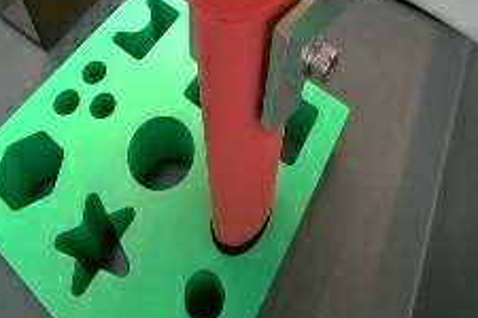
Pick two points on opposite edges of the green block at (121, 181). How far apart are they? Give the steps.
Real size: about 23.0 cm
Edges: (15, 112), (271, 279)
Apparent size = sqrt((271 - 15)^2 + (279 - 112)^2) = 306 px
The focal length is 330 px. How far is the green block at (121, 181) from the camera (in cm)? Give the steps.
Distance = focal length * real size / apparent size = 330 * 23.0 / 306 = 24.8 cm
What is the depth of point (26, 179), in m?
0.286
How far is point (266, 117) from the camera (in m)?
0.147
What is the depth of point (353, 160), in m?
0.320
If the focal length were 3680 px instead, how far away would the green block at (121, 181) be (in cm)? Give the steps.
Distance = focal length * real size / apparent size = 3680 * 23.0 / 306 = 276.6 cm
